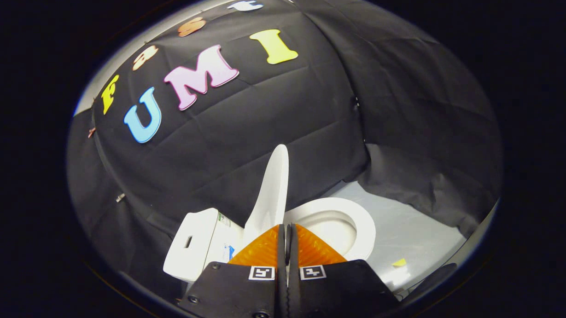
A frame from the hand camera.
(1) Check: the white tank seen at (194, 246) nearer than 700 mm to camera? Yes or no?
Solution: Yes.
(2) Check: the black cloth wall seen at (274, 120) nearer than 1000 mm to camera? Yes or no?
Solution: Yes.
(3) Check: point (263, 157) nearer than 400 mm to camera? Yes or no?
Solution: No.
(4) Check: point (292, 172) nearer than 2000 mm to camera? Yes or no?
Solution: Yes.
(5) Check: point (388, 116) nearer than 300 mm to camera? Yes or no?
Solution: No.
(6) Check: point (199, 142) nearer than 1000 mm to camera? Yes or no?
Solution: Yes.
(7) From this vantage point, how far off is point (194, 205)?
Solution: Approximately 905 mm.
